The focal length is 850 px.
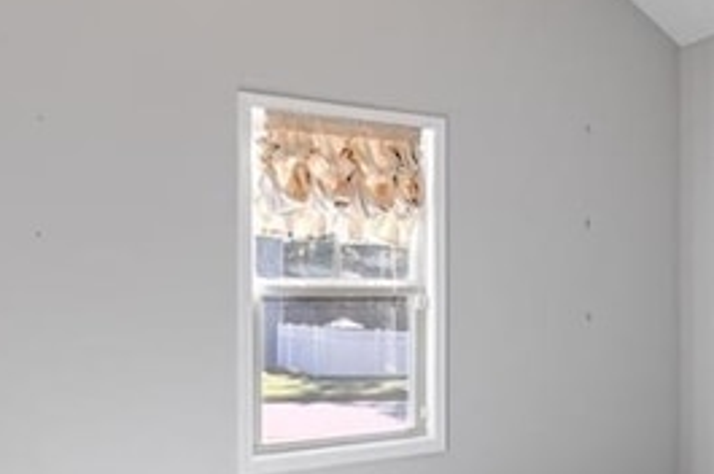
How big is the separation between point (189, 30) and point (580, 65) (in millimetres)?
1922

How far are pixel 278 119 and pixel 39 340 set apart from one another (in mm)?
1230

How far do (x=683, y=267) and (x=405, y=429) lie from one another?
5.89 ft

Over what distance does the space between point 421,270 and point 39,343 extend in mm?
1597

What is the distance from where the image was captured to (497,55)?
3974 millimetres

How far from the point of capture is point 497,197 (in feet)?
12.9

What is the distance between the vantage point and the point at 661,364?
4.32 meters

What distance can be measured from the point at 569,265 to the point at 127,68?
2180 millimetres

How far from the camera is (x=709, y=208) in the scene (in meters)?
4.26

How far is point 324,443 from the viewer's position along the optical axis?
357 cm

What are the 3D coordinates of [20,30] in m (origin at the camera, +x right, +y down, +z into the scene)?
(-1.11, -0.68, 3.08)

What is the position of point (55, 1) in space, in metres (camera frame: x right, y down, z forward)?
(-1.01, -0.80, 3.14)

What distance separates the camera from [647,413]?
4.27 m

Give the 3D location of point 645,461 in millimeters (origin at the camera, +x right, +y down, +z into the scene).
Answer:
(1518, 1184, 4253)

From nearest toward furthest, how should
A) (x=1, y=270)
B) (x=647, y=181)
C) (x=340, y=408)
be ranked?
(x=1, y=270) → (x=340, y=408) → (x=647, y=181)

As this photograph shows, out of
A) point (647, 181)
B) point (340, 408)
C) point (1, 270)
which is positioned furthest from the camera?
point (647, 181)

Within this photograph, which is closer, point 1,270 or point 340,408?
point 1,270

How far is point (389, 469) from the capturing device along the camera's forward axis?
364 cm

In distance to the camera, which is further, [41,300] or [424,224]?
[424,224]

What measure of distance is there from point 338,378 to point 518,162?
4.34 ft

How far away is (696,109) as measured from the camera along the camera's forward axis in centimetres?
436

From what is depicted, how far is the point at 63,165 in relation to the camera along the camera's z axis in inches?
123

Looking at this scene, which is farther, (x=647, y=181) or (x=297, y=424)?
(x=647, y=181)
